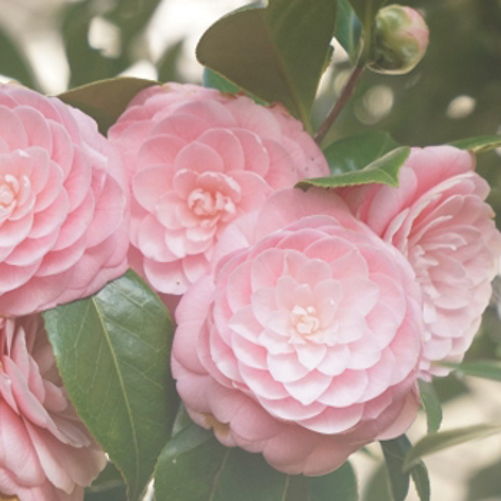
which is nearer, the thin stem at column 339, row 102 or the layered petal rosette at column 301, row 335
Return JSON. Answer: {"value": "layered petal rosette"}
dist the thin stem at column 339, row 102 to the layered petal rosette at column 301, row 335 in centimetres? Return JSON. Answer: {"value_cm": 9.3}
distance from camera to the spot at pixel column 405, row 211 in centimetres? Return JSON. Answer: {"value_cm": 41.6}
